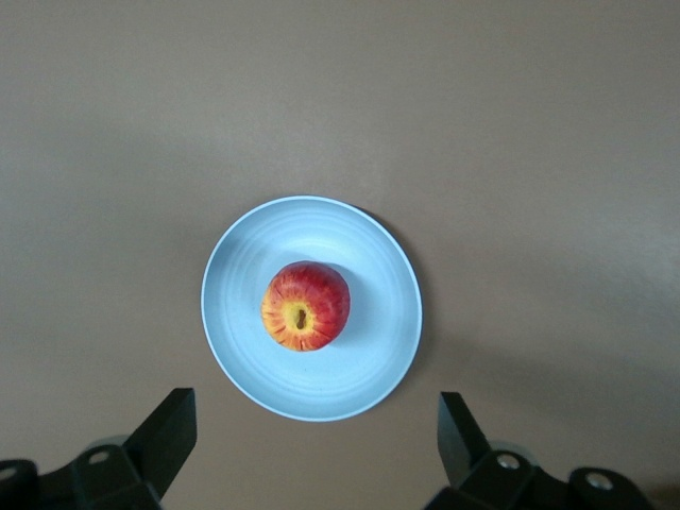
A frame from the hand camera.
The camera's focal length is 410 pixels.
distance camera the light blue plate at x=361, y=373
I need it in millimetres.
Its depth is about 365 mm.

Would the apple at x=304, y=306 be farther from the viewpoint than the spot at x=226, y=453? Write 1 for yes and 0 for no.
0

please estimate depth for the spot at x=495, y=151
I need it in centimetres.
The depth is 33.0 cm.

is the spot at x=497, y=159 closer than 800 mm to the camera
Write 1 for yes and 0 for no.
1

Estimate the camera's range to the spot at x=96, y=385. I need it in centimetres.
Close to 44.5 cm.

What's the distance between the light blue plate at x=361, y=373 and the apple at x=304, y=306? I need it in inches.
3.8 in or so.

